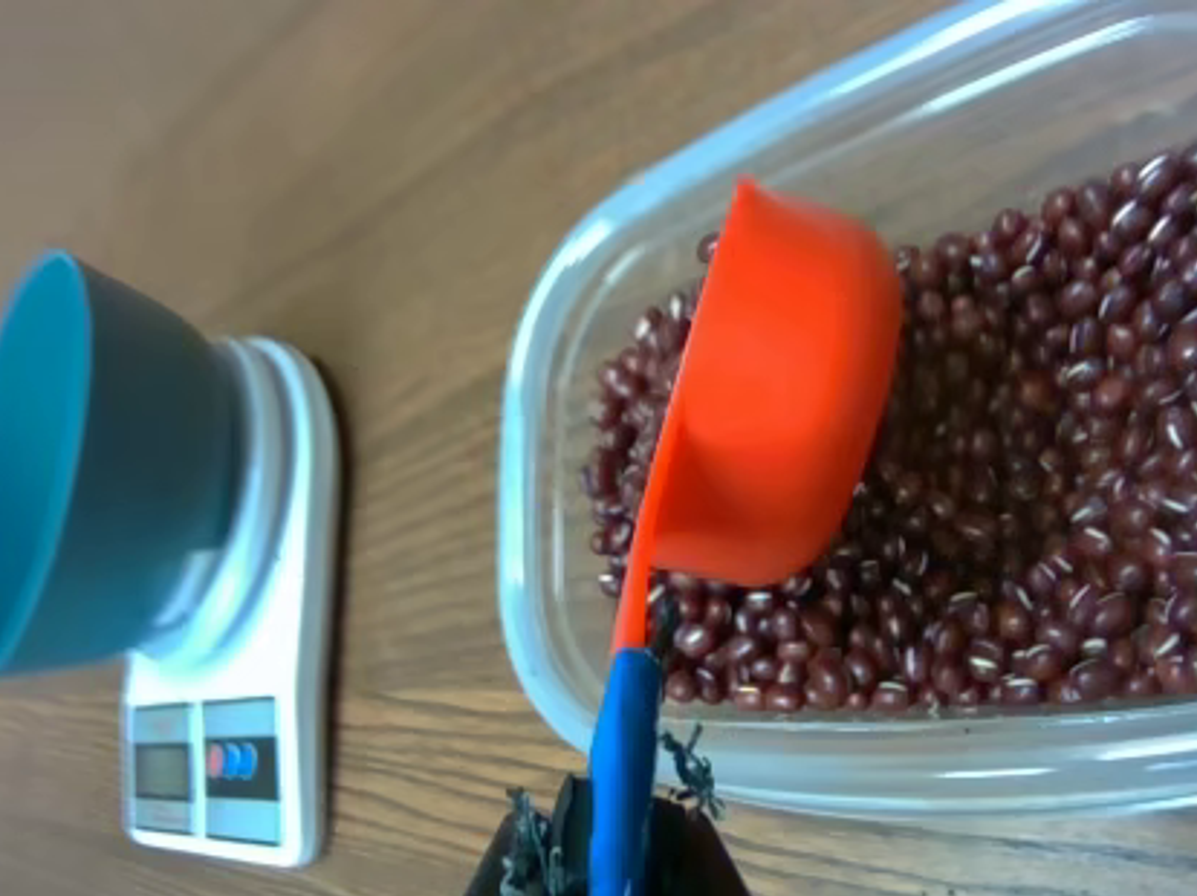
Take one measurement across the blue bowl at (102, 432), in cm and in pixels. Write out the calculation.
True size ≈ 13.9 cm
Edges: (56, 666), (136, 293)
Size in the image = √((136 − 56)² + (666 − 293)²) = 381 px
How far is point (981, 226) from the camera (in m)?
0.214
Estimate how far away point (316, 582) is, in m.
0.361
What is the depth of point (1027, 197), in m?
0.208
